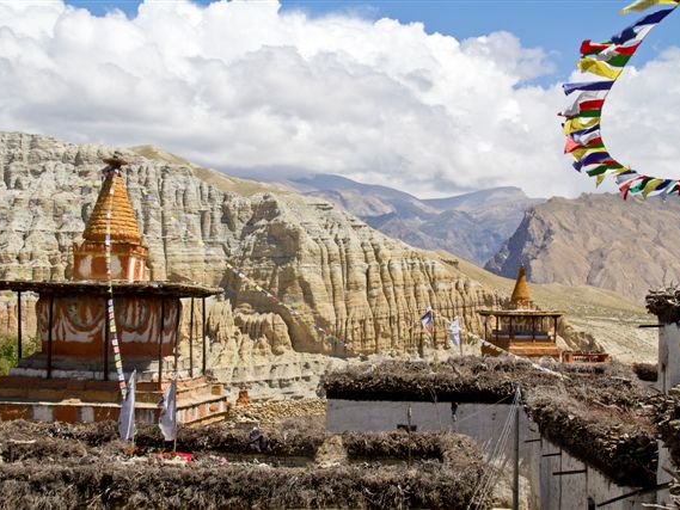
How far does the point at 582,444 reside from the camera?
13429mm

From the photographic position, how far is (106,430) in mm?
15987

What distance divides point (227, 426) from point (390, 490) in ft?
19.0

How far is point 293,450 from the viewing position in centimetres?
1571

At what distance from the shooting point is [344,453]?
15957 millimetres

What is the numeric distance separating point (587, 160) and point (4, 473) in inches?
352

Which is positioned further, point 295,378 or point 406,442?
point 295,378

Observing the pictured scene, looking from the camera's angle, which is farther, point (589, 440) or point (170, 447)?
point (170, 447)

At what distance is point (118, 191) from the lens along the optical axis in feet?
79.9

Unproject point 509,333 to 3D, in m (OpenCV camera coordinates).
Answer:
(8.85, 4.12, 44.41)

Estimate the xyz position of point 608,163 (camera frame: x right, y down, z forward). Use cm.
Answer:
(272, -93, 862)

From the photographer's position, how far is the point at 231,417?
30623 mm

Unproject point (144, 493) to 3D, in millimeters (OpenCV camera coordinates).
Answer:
(-2738, 3340, 11805)

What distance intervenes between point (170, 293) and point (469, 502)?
451 inches

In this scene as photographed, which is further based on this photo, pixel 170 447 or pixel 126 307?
pixel 126 307

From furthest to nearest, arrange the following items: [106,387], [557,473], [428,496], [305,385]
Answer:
1. [305,385]
2. [106,387]
3. [557,473]
4. [428,496]

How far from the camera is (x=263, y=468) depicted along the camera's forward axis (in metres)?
12.4

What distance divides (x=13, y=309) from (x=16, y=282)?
5786 centimetres

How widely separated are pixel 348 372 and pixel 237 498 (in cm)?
1048

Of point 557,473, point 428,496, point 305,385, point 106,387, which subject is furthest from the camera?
point 305,385

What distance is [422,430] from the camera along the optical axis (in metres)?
21.3

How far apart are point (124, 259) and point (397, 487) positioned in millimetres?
13680

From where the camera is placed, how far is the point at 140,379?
2110 centimetres
